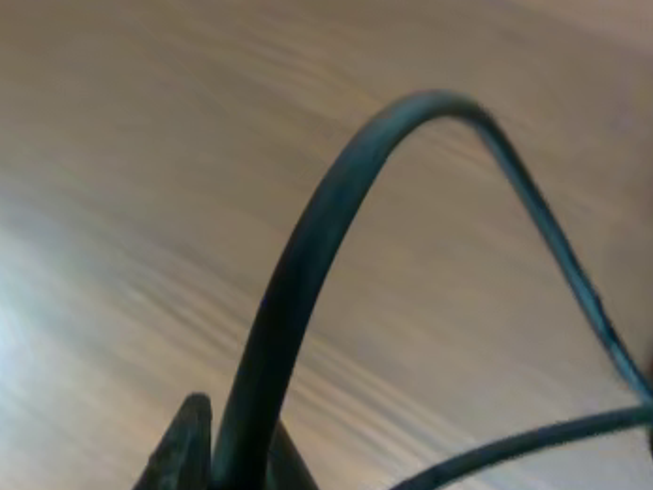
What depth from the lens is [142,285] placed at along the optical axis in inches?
15.92

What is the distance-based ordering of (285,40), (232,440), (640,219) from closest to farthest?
(232,440), (640,219), (285,40)

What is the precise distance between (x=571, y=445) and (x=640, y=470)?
3.5 cm

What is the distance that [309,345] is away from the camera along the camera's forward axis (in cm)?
38.9

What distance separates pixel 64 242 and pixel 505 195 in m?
0.292

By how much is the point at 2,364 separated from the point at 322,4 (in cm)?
33.7

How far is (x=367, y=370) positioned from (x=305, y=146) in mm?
144

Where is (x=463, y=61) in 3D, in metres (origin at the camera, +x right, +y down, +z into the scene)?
(0.081, -0.111, 0.379)

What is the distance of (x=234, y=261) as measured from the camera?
0.396 metres

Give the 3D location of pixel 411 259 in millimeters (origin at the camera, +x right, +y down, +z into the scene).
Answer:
(49, 8, 382)

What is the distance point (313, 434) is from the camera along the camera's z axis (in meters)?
0.388

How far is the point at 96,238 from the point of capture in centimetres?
40.9

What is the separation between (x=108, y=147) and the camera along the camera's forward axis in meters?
0.409

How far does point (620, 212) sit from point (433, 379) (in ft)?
0.462

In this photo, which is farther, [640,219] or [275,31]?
[275,31]

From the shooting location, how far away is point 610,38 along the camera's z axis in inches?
14.55

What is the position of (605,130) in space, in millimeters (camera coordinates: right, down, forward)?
(155, -65, 370)

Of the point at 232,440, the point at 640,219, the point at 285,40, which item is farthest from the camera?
the point at 285,40

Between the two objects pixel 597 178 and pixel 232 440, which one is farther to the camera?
pixel 597 178

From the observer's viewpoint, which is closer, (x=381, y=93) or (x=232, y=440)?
(x=232, y=440)

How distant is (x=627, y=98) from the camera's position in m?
0.368

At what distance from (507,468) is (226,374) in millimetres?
173

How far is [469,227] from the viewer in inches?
14.89
